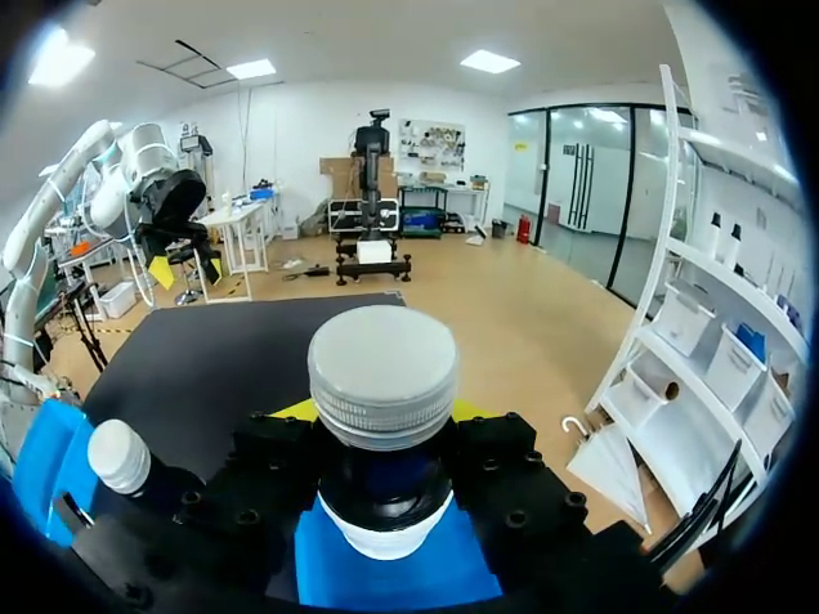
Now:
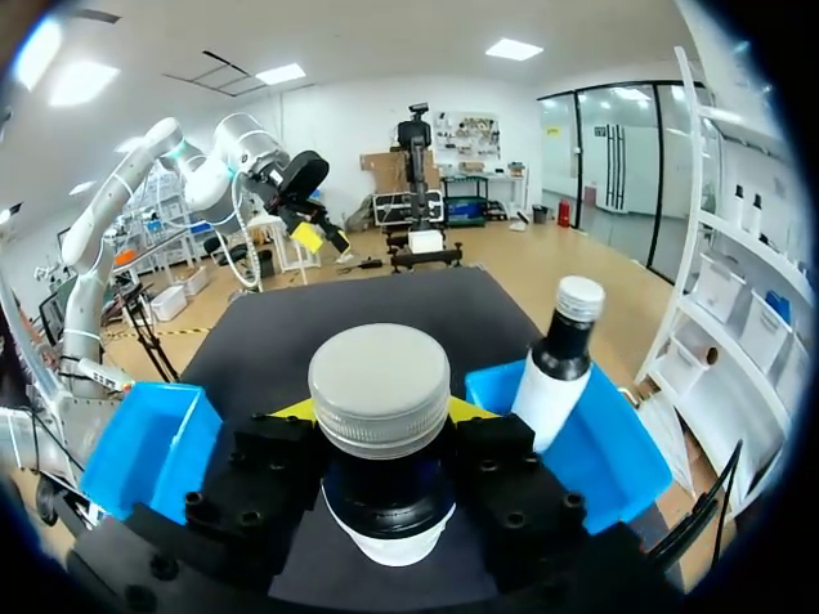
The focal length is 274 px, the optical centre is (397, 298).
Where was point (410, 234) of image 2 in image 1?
[358, 244]
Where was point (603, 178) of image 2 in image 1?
[567, 196]
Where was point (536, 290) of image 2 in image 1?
[487, 307]
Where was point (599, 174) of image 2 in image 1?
[564, 192]
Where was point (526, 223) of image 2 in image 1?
[483, 237]
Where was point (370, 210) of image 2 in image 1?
[324, 215]
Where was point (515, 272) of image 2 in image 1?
[465, 288]
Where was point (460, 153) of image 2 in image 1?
[422, 163]
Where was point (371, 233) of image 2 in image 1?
[323, 239]
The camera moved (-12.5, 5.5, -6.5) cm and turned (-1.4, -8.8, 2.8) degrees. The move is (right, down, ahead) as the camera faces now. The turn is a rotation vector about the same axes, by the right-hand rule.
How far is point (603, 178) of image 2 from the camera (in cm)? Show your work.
Match in image 1: (567, 196)
Lens distortion: too large to triangulate
Depth by eye ≈ 269.9 cm
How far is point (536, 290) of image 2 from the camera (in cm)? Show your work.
Match in image 1: (487, 307)
Lens distortion: too large to triangulate
Depth by eye ≈ 210.1 cm
